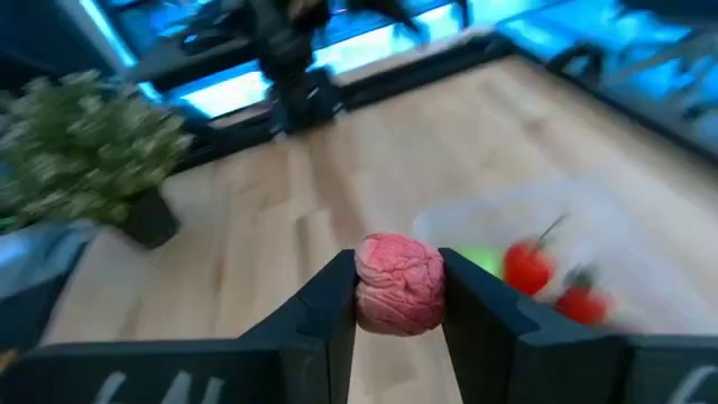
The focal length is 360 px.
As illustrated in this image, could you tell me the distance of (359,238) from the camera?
16.31 inches

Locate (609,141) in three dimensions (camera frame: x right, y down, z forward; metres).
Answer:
(0.294, -0.074, 0.423)

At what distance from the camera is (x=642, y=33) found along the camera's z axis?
0.544 metres

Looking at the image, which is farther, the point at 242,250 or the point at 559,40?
the point at 559,40

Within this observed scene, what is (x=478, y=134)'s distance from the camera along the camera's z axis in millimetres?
501

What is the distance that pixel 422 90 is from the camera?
627 millimetres

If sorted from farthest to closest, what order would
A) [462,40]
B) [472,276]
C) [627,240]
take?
[462,40]
[627,240]
[472,276]

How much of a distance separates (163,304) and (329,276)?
16.23 inches

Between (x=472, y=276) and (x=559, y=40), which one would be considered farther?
(x=559, y=40)

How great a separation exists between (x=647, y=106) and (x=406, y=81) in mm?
357

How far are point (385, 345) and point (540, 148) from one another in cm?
30.6

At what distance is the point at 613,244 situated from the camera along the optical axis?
1.075 ft

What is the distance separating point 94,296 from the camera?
455 millimetres

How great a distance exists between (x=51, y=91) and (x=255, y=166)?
267mm

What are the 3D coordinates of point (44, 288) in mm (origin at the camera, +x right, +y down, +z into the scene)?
(-434, 116, 491)

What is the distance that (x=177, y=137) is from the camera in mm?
449

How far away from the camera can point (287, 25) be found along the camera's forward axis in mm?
522

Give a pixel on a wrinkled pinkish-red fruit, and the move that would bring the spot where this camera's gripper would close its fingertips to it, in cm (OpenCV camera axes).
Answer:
[399, 284], offset (-0.1, 0.1, -2.1)
